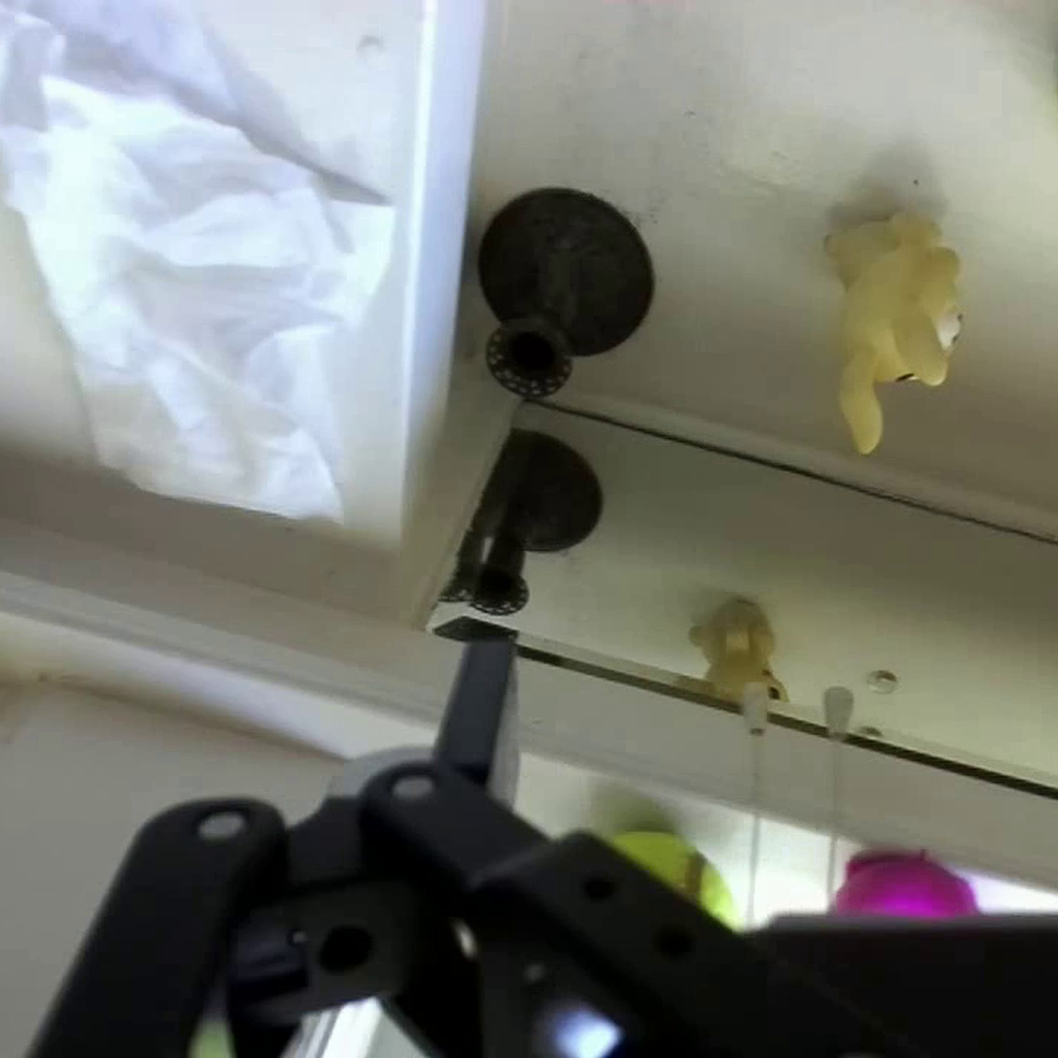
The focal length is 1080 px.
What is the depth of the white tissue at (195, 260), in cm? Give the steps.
True size ≈ 10.7 cm
Edges: (38, 260), (387, 260)
Apparent size = 387 - 38 = 349 px
Depth = focal length · true size / apparent size = 1080 · 10.7 / 349 = 33.1 cm
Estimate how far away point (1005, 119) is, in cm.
50.2
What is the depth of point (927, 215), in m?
0.536
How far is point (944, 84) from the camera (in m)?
0.497
